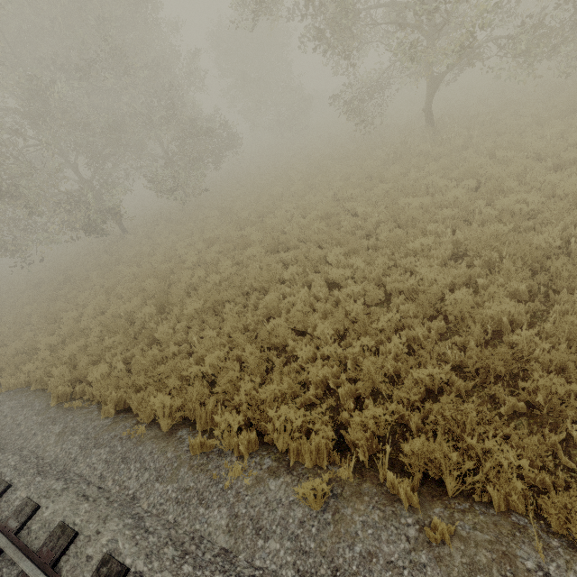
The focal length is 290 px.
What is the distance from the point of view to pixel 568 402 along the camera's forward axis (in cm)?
354

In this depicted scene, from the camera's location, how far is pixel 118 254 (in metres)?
17.3

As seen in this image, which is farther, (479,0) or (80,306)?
(479,0)

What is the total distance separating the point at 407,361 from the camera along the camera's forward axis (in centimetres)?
520

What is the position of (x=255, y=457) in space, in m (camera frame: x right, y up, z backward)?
(-0.50, -2.59, -4.42)

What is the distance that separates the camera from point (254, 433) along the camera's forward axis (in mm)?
4543

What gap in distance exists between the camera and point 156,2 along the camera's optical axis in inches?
663

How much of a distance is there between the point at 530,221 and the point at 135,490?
9649mm

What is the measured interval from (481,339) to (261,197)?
13.9 meters

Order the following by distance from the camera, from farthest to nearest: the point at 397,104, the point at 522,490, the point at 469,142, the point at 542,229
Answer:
the point at 397,104 → the point at 469,142 → the point at 542,229 → the point at 522,490

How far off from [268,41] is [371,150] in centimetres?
1848

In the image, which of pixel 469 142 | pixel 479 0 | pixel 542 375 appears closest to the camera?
pixel 542 375

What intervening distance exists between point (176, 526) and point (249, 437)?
1.40m

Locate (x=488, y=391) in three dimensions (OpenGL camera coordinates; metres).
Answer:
(3.01, -1.56, -4.35)

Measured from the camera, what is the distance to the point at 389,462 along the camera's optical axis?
4047mm

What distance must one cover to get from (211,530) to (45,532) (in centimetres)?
281

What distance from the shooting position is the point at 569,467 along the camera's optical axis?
3.38 meters

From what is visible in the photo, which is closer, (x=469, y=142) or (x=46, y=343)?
(x=46, y=343)

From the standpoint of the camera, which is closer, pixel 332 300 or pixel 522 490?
pixel 522 490

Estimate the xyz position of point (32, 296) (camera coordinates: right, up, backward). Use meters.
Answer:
(-14.48, -0.43, -16.28)

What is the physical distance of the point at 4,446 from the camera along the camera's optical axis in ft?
21.3

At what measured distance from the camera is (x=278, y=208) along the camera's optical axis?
14008 millimetres

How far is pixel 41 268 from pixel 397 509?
3056 cm
